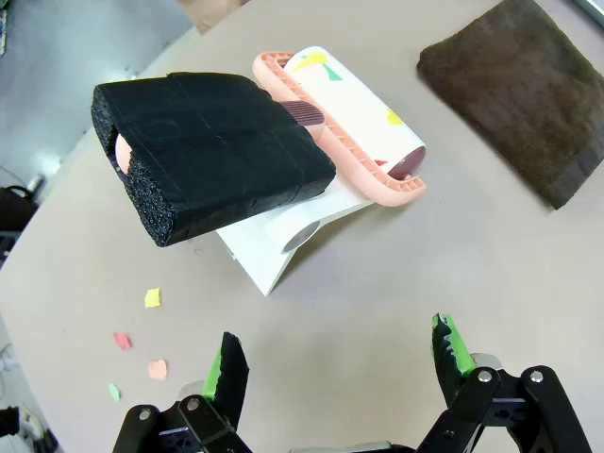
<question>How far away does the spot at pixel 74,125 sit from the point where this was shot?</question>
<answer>109.3 cm</answer>
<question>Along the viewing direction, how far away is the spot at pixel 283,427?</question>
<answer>23.3 cm</answer>
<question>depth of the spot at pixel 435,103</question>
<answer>24.1 cm</answer>
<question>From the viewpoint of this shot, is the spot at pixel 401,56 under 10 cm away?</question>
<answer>no</answer>
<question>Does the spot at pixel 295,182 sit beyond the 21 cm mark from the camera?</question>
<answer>no</answer>
